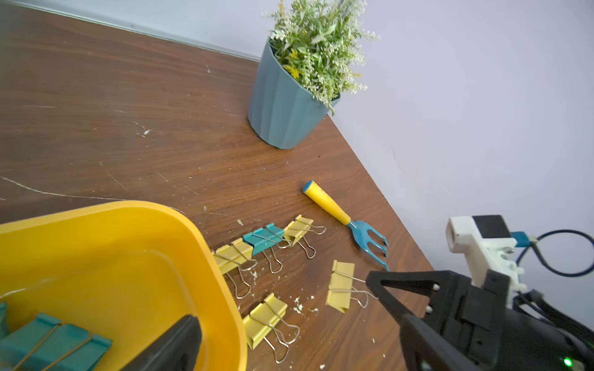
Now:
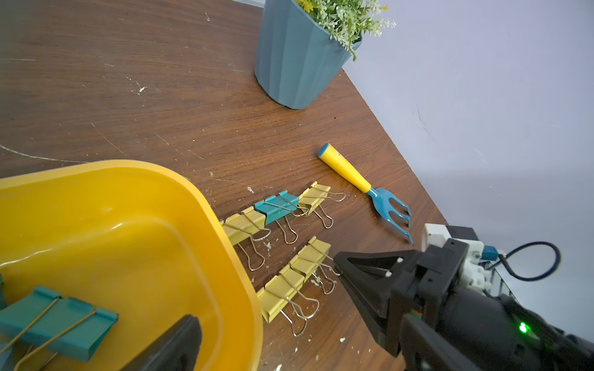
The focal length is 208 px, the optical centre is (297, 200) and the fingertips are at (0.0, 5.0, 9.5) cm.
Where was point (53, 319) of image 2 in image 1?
[53, 345]
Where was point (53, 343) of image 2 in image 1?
[53, 368]
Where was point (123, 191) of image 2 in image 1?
[126, 226]
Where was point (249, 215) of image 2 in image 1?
[237, 246]
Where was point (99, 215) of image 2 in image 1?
[101, 248]
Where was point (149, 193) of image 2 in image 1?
[149, 228]
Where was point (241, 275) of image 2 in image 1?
[229, 301]
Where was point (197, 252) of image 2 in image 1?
[189, 281]
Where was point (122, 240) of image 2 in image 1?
[120, 270]
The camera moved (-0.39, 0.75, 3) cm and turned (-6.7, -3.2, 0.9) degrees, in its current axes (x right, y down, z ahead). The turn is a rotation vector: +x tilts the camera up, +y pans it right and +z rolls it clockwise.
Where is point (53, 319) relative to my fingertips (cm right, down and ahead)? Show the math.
Match in image 1: (53, 345)
Lens distortion: small
With the camera's turn undone = (53, 345) rotated by (6.7, 3.2, -0.9) degrees = (96, 308)
Disparity in x = 96 - 53 = 43 px
Pixels from centre = 96 - 297 = -201 px
Depth = (focal length * move right - pixels from centre * move ahead) / disparity = (208 * (-0.39) - (-201) * 3) / 43 = (-81.12 - (-603)) / 43 = 521.88 / 43 = 12.1 cm
Right of the camera ≈ -14.3 cm
Down from the camera ≈ 6.4 cm
Offset = (right, down, depth) - fingertips = (-14.3, 6.4, 12.1) - (0.0, 5.0, 9.5) = (-14.3, 1.4, 2.6) cm
Between the fingers? no
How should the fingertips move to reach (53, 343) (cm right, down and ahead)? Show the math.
Match in image 1: (53, 368)
Lens distortion: small
With the camera's turn undone = (53, 368) rotated by (6.7, 3.2, -0.9) degrees = (98, 326)
Disparity in x = 98 - 53 = 45 px
Pixels from centre = 98 - 297 = -199 px
Depth = (focal length * move right - pixels from centre * move ahead) / disparity = (208 * (-0.39) - (-199) * 3) / 45 = (-81.12 - (-597)) / 45 = 515.88 / 45 = 11.5 cm
Right of the camera ≈ -13.6 cm
Down from the camera ≈ 7.4 cm
Offset = (right, down, depth) - fingertips = (-13.6, 7.4, 11.5) - (0.0, 5.0, 9.5) = (-13.6, 2.4, 2.0) cm
Between the fingers? no
